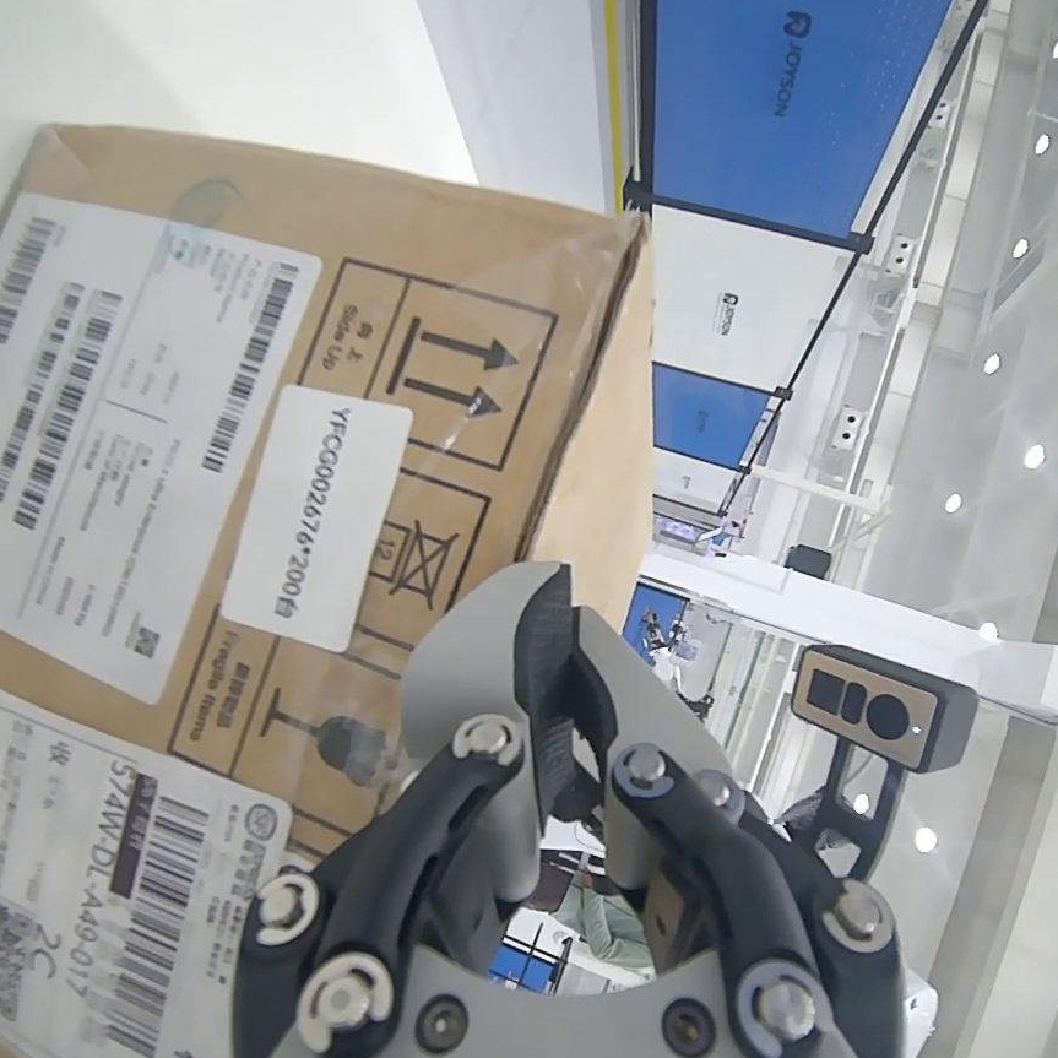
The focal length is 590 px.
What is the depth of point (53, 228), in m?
0.128
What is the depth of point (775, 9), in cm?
174.7
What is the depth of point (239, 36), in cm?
17.5
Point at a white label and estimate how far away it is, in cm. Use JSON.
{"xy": [119, 354], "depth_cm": 12.1}
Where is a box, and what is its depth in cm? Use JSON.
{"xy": [244, 408], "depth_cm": 11.6}
